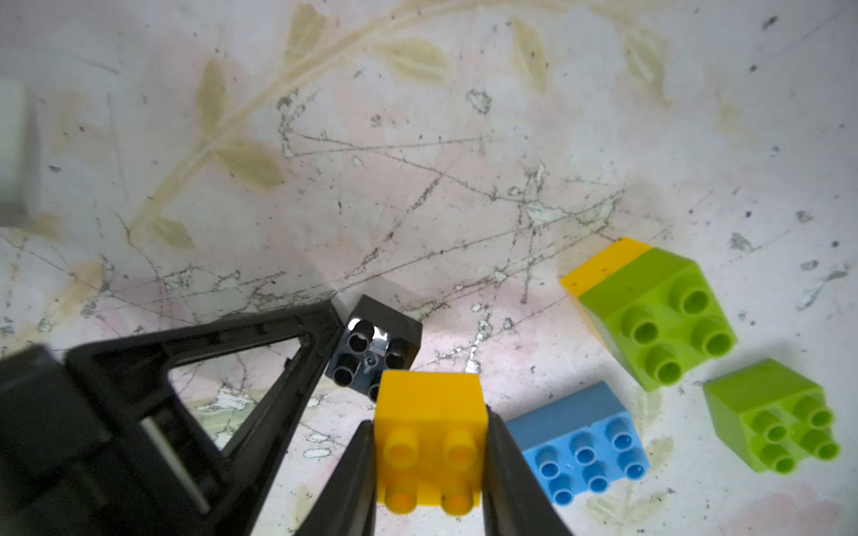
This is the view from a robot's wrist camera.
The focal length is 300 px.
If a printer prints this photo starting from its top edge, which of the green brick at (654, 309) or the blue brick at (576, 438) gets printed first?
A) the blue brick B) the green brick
B)
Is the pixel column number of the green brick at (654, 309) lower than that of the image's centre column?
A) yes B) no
B)
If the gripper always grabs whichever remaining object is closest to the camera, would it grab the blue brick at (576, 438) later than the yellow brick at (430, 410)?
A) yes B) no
A)
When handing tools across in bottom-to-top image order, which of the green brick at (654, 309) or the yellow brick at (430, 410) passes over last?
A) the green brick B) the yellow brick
A)
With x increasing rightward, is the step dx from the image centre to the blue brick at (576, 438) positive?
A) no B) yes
B)
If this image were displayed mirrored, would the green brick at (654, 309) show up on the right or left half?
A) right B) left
B)
